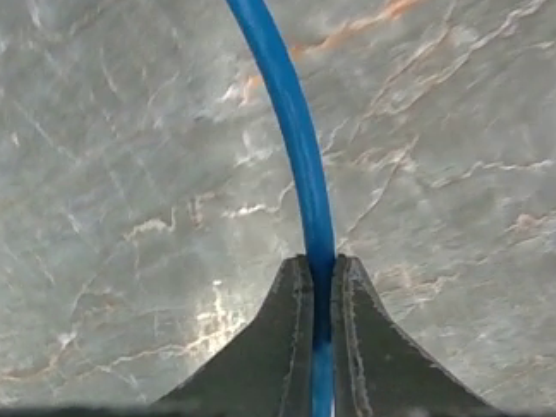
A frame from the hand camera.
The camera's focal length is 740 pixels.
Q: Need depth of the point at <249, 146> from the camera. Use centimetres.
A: 24 centimetres.
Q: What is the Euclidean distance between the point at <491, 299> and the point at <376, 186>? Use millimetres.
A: 62 millimetres.
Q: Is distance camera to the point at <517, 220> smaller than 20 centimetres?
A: No.
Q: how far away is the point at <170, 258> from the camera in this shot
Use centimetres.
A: 24 centimetres.
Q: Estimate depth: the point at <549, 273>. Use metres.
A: 0.27 metres.
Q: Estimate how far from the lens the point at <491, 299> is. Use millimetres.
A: 266 millimetres.
